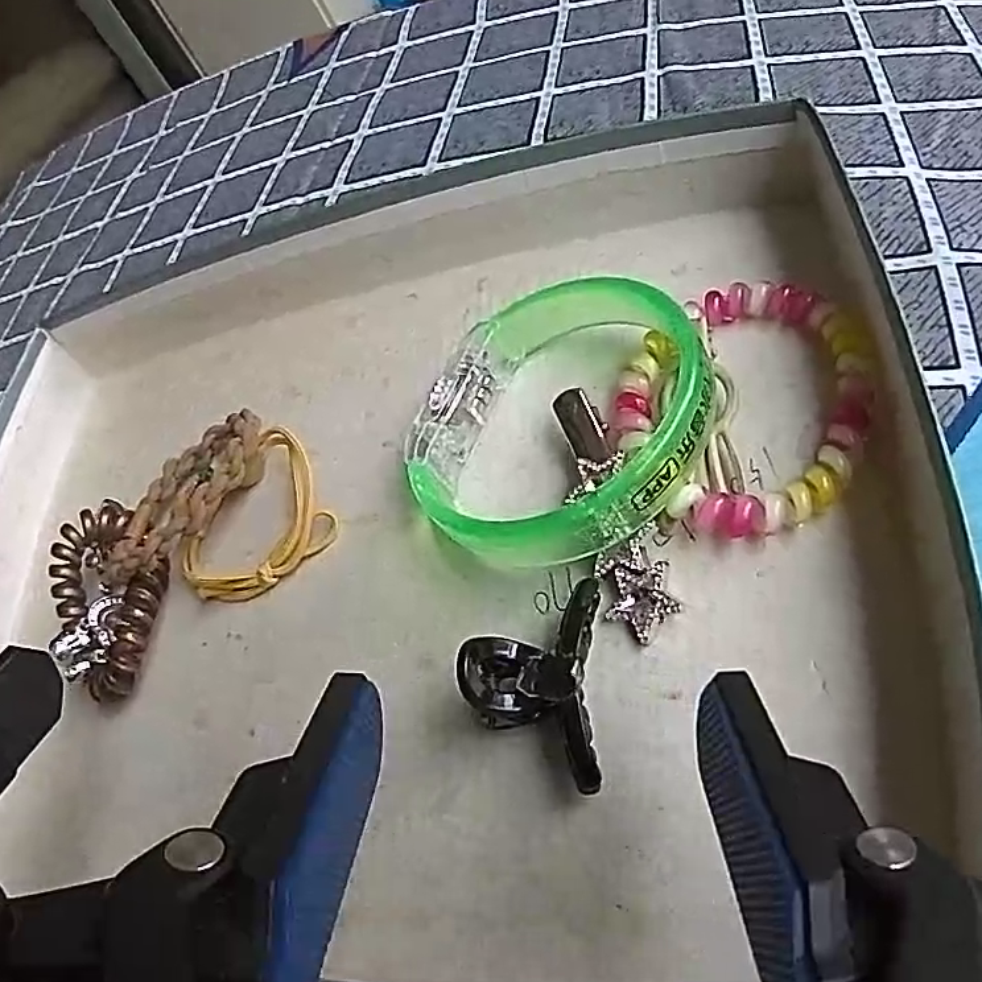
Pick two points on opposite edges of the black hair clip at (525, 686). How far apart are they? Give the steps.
Physical span ≈ 2.5 cm
Edge pixels: (458, 686), (584, 686)
Apparent span = 584 − 458 = 126 px
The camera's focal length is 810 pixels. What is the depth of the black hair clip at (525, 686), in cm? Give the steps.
Depth = focal length × physical span / apparent span = 810 × 2.5 / 126 = 16.1 cm
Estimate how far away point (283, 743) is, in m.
0.184
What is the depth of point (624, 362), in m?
0.209
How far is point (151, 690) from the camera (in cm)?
20.5
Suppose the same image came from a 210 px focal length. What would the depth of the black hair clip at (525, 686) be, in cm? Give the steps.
Depth = focal length × physical span / apparent span = 210 × 2.5 / 126 = 4.2 cm
